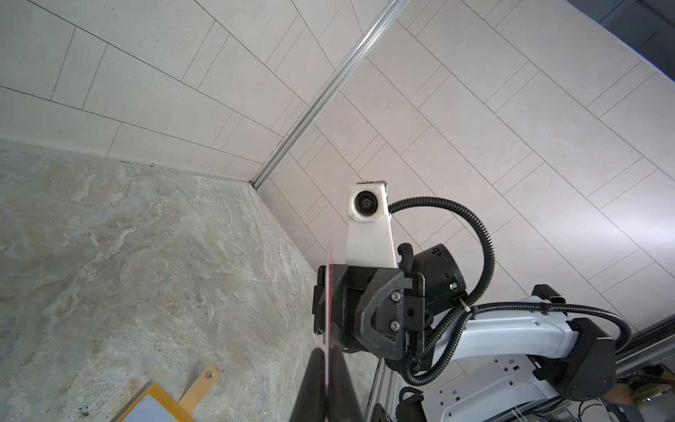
**Question:** distance from camera to the spot at (x=81, y=309)? Answer in a sentence.
**Answer:** The camera is separated from the spot at (x=81, y=309) by 297 millimetres.

**Question:** Okay, how far behind the spot at (x=405, y=323) does the spot at (x=253, y=74) sit? Answer in a sentence.
**Answer:** In this image, the spot at (x=253, y=74) is behind the spot at (x=405, y=323) by roughly 376 millimetres.

**Question:** Compute the depth of the spot at (x=313, y=93) in camera coordinates. Answer in a sentence.
**Answer:** Looking through the camera, the spot at (x=313, y=93) is about 778 millimetres away.

**Question:** Guess how far the spot at (x=437, y=91) is from the lens. Answer in a sentence.
**Answer:** Judging by eye, the spot at (x=437, y=91) is 691 millimetres from the camera.

**Question:** Depth of the spot at (x=289, y=205) from the viewer? Answer in a sentence.
**Answer:** The z-distance from the camera to the spot at (x=289, y=205) is 893 millimetres.

**Question:** Say the depth of the spot at (x=346, y=109). Answer in a sentence.
**Answer:** The spot at (x=346, y=109) has a depth from the camera of 791 millimetres.

**Question:** What distance separates the spot at (x=405, y=323) from the spot at (x=289, y=205)? Reply in plain English.
**Answer:** Straight-line distance, the spot at (x=405, y=323) to the spot at (x=289, y=205): 733 millimetres.

